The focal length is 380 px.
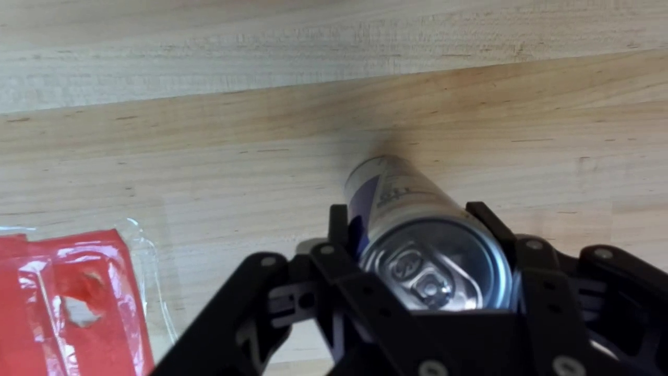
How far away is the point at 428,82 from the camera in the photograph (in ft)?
0.773

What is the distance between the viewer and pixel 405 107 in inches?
9.39

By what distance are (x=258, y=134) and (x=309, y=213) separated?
6.1 cm

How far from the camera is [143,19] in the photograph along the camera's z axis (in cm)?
22.1

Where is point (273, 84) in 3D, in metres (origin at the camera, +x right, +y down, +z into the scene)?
(-0.039, -0.064, 0.232)

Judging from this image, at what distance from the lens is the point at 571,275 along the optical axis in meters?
0.119

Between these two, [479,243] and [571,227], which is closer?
[479,243]

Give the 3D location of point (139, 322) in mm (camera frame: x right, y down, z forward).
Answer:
(-137, 92, 266)

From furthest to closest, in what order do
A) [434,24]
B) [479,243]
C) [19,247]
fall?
[19,247] → [434,24] → [479,243]

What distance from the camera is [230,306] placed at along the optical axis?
9.8 centimetres

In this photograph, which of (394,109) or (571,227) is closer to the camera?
(394,109)

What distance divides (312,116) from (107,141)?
12.7cm

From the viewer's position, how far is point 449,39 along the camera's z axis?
0.755 feet

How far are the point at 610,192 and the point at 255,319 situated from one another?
10.31 inches

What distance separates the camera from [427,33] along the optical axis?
0.751 ft

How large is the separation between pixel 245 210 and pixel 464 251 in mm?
157

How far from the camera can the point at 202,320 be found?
93mm

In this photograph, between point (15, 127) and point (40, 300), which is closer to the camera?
point (15, 127)

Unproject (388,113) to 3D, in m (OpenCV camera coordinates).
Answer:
(0.032, -0.047, 0.239)

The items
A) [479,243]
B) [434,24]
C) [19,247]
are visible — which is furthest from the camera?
[19,247]

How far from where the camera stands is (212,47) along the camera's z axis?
226 mm

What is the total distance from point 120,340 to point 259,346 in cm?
21.5

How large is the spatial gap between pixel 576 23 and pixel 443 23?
0.266 ft
